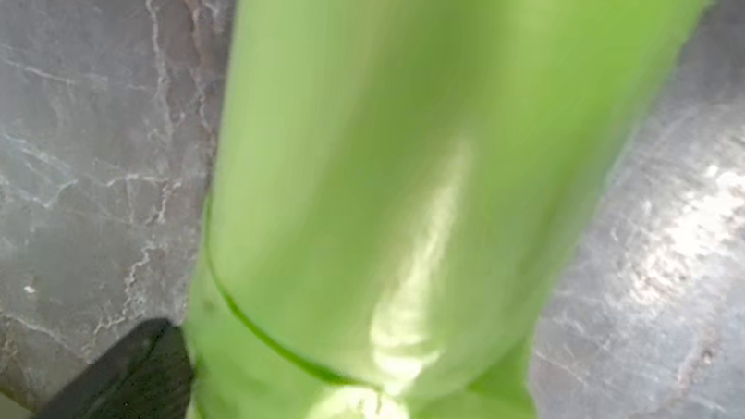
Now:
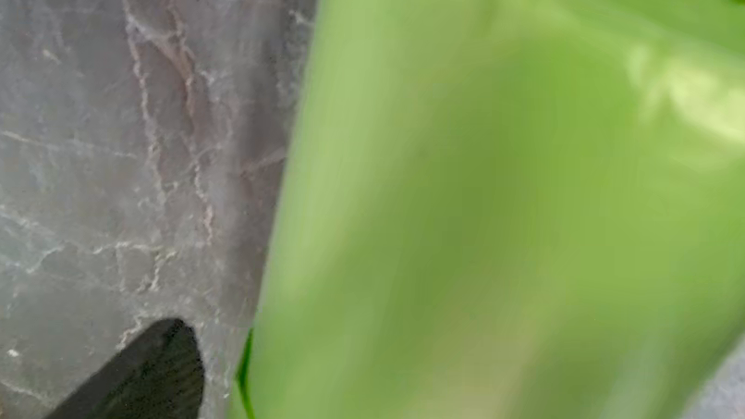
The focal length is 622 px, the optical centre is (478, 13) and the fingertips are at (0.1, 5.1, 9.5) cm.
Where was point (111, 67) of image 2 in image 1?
[125, 1]
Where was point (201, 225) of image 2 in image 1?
[205, 155]
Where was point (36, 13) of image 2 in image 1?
out of view
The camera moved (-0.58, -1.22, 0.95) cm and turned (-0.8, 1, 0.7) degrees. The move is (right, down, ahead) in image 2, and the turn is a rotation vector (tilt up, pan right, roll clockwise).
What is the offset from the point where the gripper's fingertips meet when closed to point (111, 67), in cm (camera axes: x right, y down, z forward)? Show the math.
Same point in image 1: (125, 1)
Lens distortion: small
Without the rotation = (125, 1) rotated by (0.8, -1, -0.7) degrees = (110, -3)
Disparity in y = -3 - 67 = -70 px
Pixels from centre = -3 - 13 = -16 px
Depth = (focal length × move down - pixels from centre × move ahead) / disparity = (622 × (-1.22) - (-16) × 0.95) / (-70) = (-758.84 - (-15.2)) / (-70) = -743.64 / (-70) = 10.6 cm
Right of the camera = (x - centre x) × depth / focal length = (111 - 478) × 10.6 / 622 = -6.3 cm
Down from the camera = (y - centre y) × depth / focal length = (67 - 13) × 10.6 / 622 = 0.9 cm
Offset = (right, down, depth) - fingertips = (-6.3, 0.9, 10.6) - (0.1, 5.1, 9.5) = (-6.4, -4.2, 1.1) cm
Between the fingers? no
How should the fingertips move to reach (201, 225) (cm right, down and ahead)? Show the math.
Same point in image 1: (205, 155)
Lens distortion: small
Without the rotation = (205, 155) rotated by (0.8, -1, -0.7) degrees = (195, 150)
Disparity in y = 150 - 225 = -75 px
Pixels from centre = 150 - 13 = 137 px
Depth = (focal length × move down - pixels from centre × move ahead) / disparity = (622 × (-1.22) - 137 × 0.95) / (-75) = (-758.84 - 130.15) / (-75) = -888.99 / (-75) = 11.9 cm
Right of the camera ≈ -5.3 cm
Down from the camera ≈ 3.8 cm
Offset = (right, down, depth) - fingertips = (-5.3, 3.8, 11.9) - (0.1, 5.1, 9.5) = (-5.4, -1.3, 2.4) cm
Between the fingers? no
